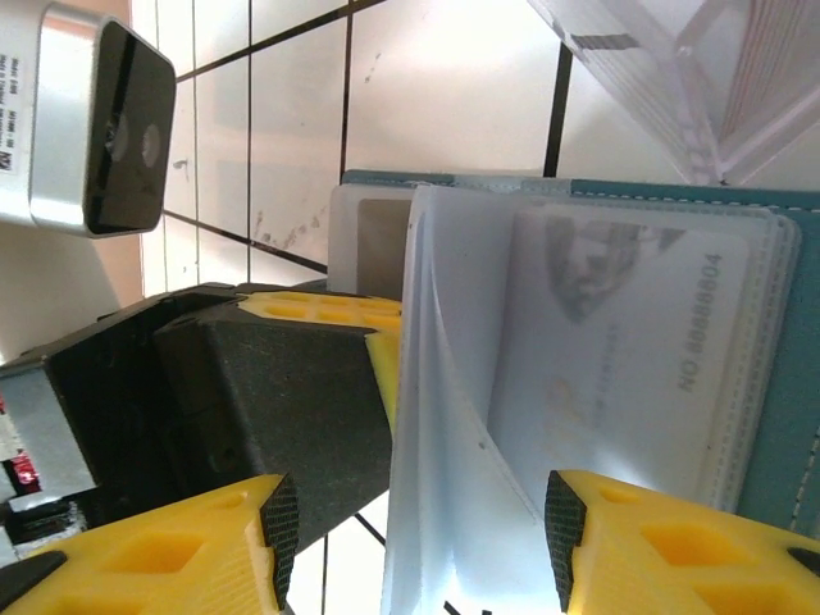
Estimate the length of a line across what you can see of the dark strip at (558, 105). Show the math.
True size ≈ 2.9 cm
Edge pixels: (549, 175), (567, 47)
Apparent size = sqrt((567 - 549)^2 + (175 - 47)^2) = 129 px
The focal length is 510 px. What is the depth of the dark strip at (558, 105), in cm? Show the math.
Depth = focal length * true size / apparent size = 510 * 2.9 / 129 = 11.5 cm
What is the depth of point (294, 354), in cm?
10.3
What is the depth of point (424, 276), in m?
0.091
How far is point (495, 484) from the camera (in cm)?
9.9
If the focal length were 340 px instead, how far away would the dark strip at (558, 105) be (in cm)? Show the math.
Depth = focal length * true size / apparent size = 340 * 2.9 / 129 = 7.6 cm
